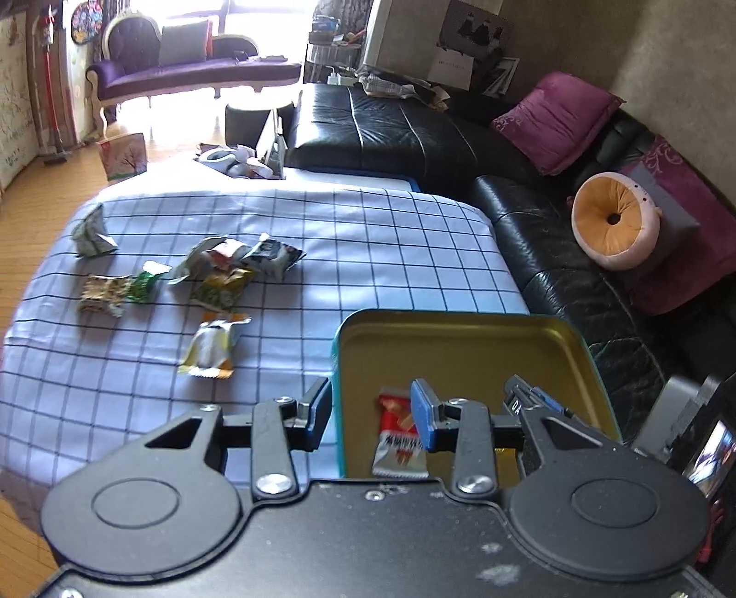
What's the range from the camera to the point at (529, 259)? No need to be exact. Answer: 0.94 metres
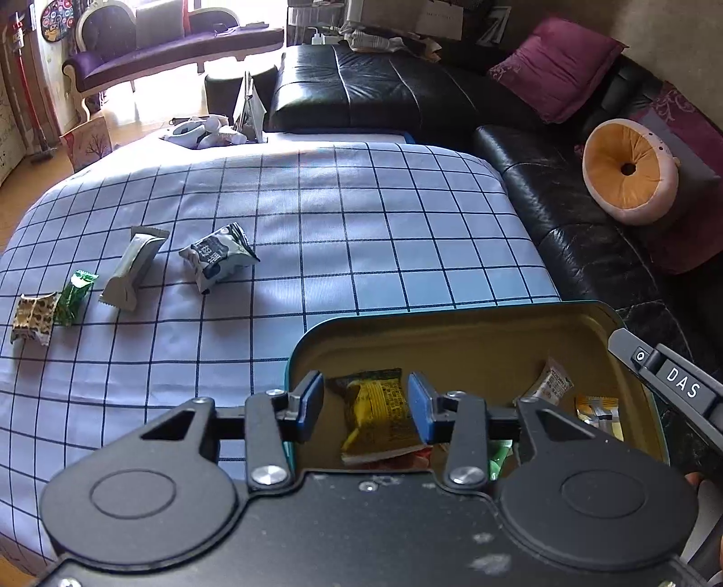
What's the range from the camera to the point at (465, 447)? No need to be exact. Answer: 0.07 metres
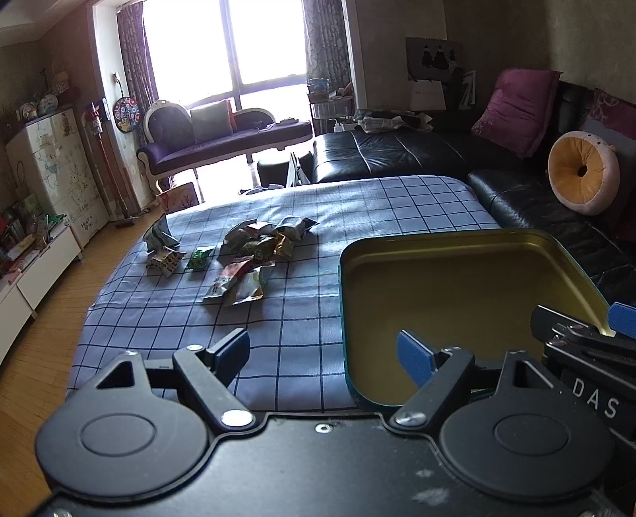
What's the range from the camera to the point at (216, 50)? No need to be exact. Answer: 2.21 metres
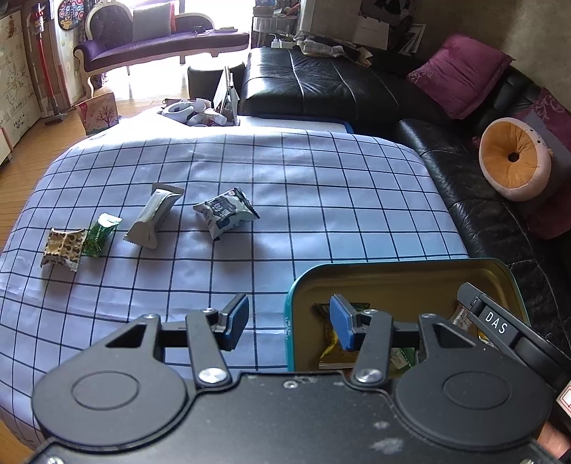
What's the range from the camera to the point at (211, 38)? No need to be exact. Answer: 1.69 metres
